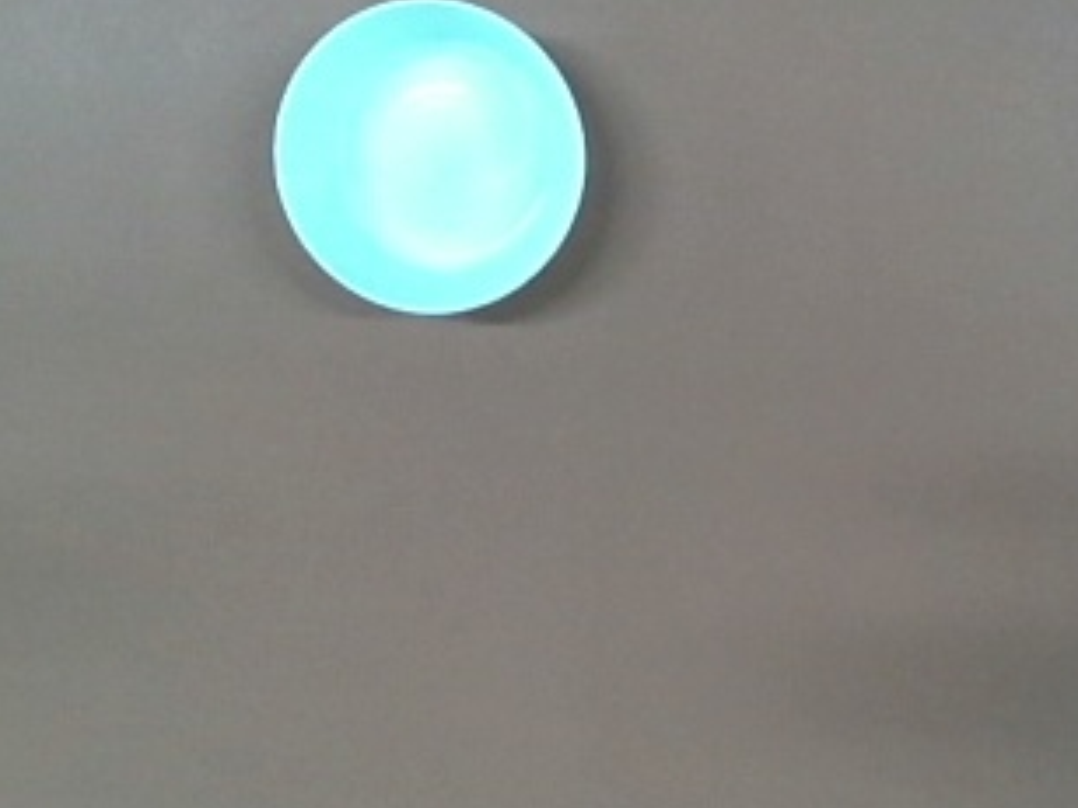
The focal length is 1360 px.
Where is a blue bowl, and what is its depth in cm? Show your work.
Location: (428, 159)
Endpoints: (274, 155), (582, 155)
Size in pixels = 582 - 274 = 308 px
Actual size ≈ 12.1 cm
Distance from the camera = focal length × actual size / size in pixels = 1360 × 12.1 / 308 = 53.4 cm
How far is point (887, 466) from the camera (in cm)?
57.7
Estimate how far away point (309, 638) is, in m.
0.600
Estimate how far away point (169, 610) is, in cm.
60.0
